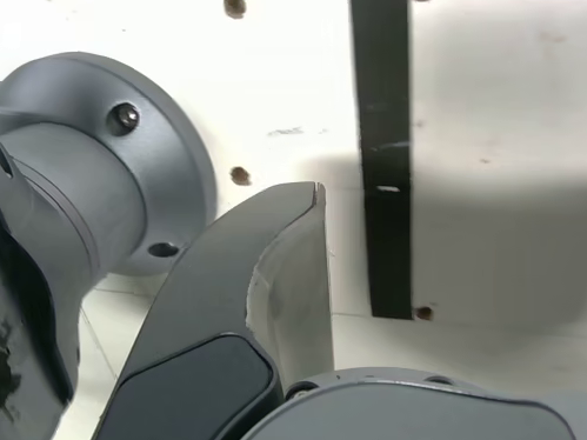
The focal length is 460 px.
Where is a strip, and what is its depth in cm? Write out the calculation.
Pixel: (384, 135)
Edges: (358, 137), (409, 135)
Size in the image = √((409 − 358)² + (137 − 135)²) = 51 px
Actual size ≈ 1.9 cm
Depth = focal length × actual size / size in the image = 460 × 1.9 / 51 = 17.1 cm
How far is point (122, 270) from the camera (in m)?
0.222
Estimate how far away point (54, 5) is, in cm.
17.6
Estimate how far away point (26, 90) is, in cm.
17.8
